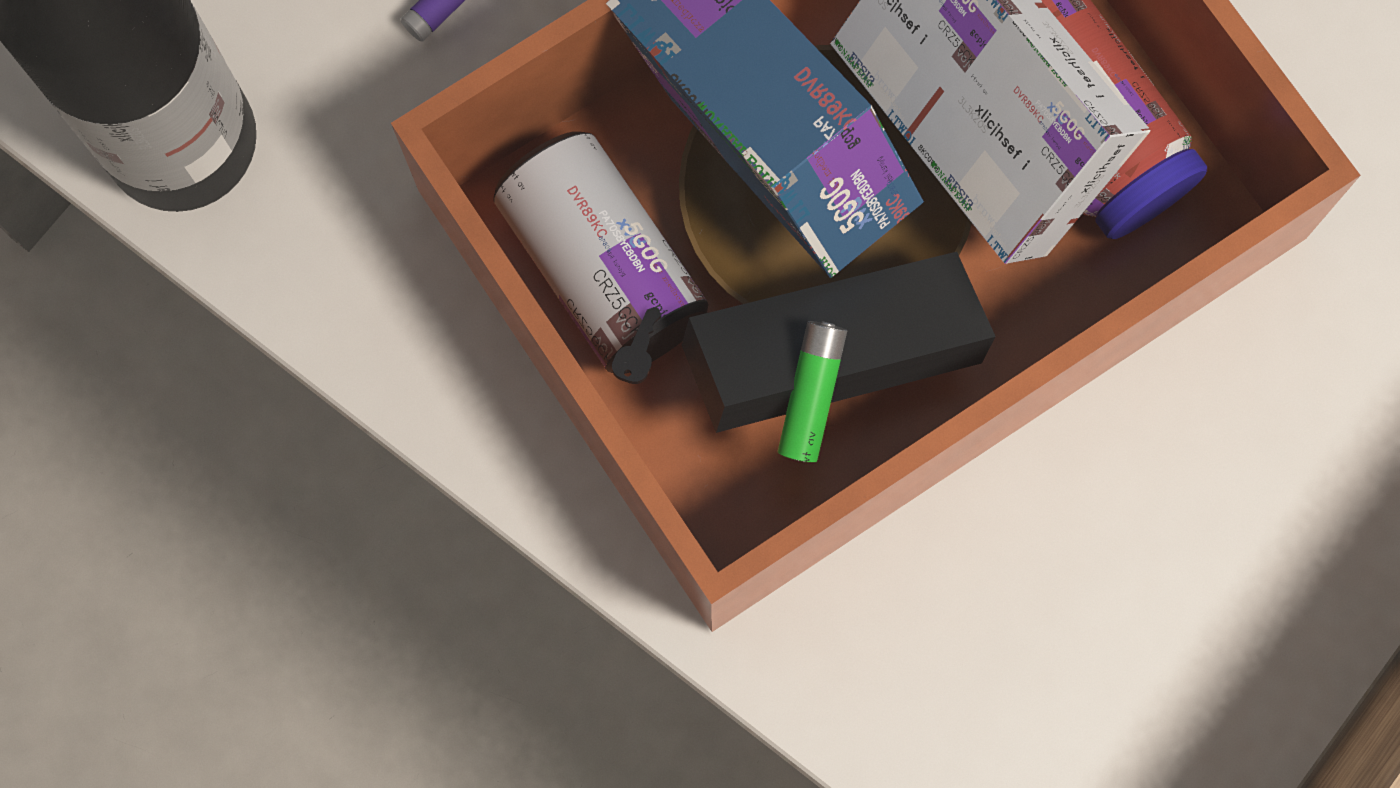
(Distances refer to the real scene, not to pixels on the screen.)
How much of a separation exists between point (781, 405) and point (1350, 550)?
330 mm

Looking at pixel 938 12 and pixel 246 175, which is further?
pixel 246 175

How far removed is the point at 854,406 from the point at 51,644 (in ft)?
3.108

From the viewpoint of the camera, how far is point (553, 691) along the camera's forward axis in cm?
202.8

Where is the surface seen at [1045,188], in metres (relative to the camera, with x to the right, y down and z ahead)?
(0.177, -0.105, 1.257)

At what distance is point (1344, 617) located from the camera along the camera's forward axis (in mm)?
1332

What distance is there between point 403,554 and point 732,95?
91.0 centimetres

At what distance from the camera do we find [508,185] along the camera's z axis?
132.5 cm

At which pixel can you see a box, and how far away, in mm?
[777,119], 1214 mm

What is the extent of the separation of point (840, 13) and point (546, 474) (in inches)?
12.36

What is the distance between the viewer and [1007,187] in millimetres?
1274

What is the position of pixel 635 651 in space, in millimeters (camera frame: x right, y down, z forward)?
(-53, 213, 2034)

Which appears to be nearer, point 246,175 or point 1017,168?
point 1017,168

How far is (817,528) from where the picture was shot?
1223 millimetres

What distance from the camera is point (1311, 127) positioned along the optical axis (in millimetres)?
1265

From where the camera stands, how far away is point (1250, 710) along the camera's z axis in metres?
1.321

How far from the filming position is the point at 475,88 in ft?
4.175

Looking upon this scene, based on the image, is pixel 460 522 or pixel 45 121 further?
pixel 460 522
